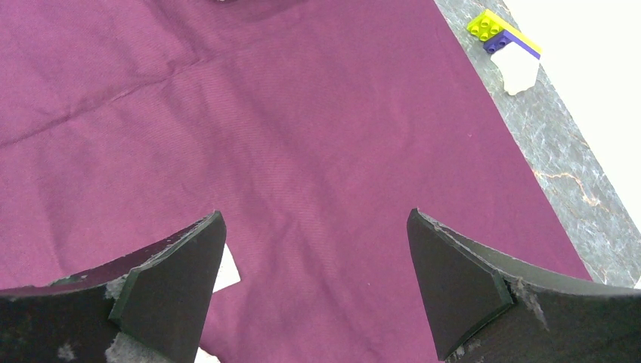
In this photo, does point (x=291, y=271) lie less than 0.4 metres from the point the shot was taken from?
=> yes
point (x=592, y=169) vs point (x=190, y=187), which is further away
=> point (x=592, y=169)
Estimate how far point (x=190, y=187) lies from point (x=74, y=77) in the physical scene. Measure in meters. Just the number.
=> 0.125
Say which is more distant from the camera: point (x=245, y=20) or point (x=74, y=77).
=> point (x=245, y=20)
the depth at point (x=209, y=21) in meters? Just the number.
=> 0.304
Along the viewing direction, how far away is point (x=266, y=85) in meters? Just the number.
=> 0.314
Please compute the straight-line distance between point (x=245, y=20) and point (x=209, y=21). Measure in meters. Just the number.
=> 0.034
